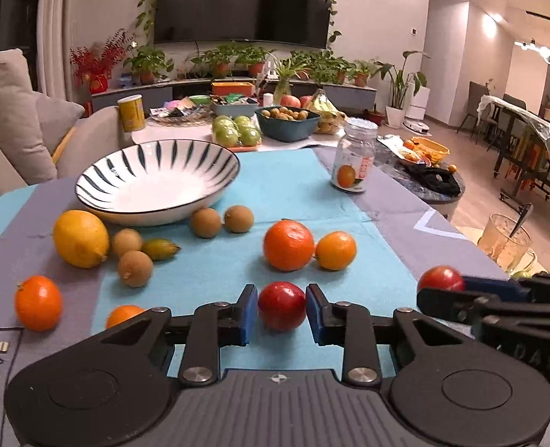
Distance of the surface at (430, 252) from the lens?
1: 55.3 cm 2: 25.2 cm 3: 265.5 cm 4: 121.1 cm
Answer:
2
Distance of the surface at (372, 178) from the lens?
1: 9.2 cm 2: 23.9 cm 3: 14.8 cm 4: 38.4 cm
Answer:
4
Distance of the surface at (287, 331) from the lens?
1: 9.5 cm 2: 3.3 cm 3: 16.2 cm 4: 5.6 cm
Answer:
3
Distance of the surface at (270, 169) from the lens?
1: 37.3 cm 2: 21.9 cm
Answer:
1
